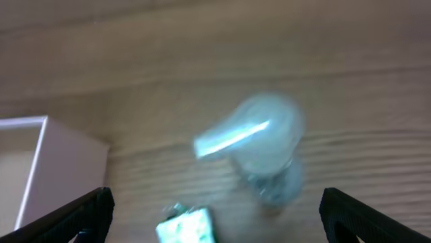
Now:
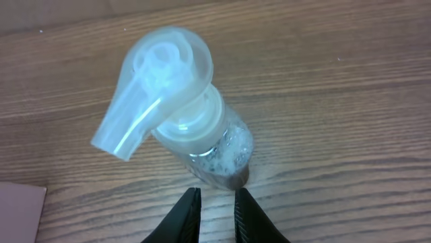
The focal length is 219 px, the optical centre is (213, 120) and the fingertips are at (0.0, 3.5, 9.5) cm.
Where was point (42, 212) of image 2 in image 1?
[107, 163]
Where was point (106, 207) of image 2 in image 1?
[156, 161]
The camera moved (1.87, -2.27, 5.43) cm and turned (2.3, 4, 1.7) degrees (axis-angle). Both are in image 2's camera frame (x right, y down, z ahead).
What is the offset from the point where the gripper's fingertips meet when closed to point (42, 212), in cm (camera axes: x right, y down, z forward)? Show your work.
Same point in image 1: (107, 163)
Lens distortion: small
Without the rotation = (107, 163) rotated by (-2.3, -4, -1.7) degrees = (88, 178)
Parallax in x = 88 − 42 = 46 px
Pixels from centre = 88 − 213 = -125 px
Depth = (focal length × move right − pixels from centre × move ahead) / parallax = (219 × 1.87 − (-125) × 5.43) / 46 = (409.53 − (-678.75)) / 46 = 1088.28 / 46 = 23.7 cm
Right of the camera ≈ -18.8 cm
Down from the camera ≈ 10.1 cm
Offset = (right, down, depth) − fingertips = (-18.8, 10.1, 23.7) − (0.0, 3.5, 9.5) = (-18.8, 6.6, 14.2) cm
Is that point where the fingertips would close? no
